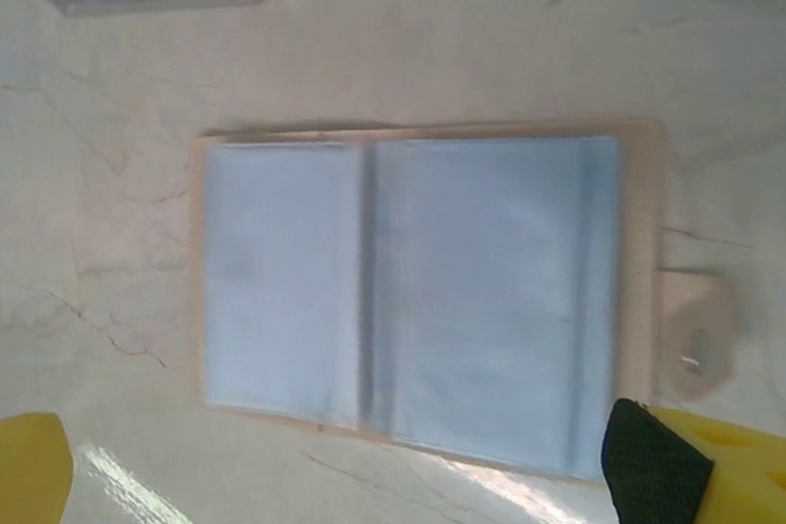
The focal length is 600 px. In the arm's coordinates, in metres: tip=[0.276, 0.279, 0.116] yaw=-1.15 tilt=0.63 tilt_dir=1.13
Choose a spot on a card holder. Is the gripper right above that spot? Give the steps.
Card holder: pixel (414, 290)
Going straight down, the gripper lands at: (474, 333)
Gap right in the image ≈ -0.018 m
Gap up in the image ≈ 0.011 m
Image right, in the arm's axes = (cos(yaw), sin(yaw)) = (cos(-1.15), sin(-1.15)) = (0.408, -0.913)
Image up, in the arm's axes = (-sin(yaw), cos(yaw)) = (0.913, 0.408)
Move = gap right × image right + gap up × image up = -0.018 × (0.408, -0.913) + 0.011 × (0.913, 0.408) = (0.003, 0.021) m
Target = tip + move = (0.276, 0.279) + (0.003, 0.021) = (0.279, 0.300) m
Length of the move = √(0.003² + 0.021²) = 0.021 m
Lined up (within 0.02 m)? 0.021 ≥ 0.02, so no
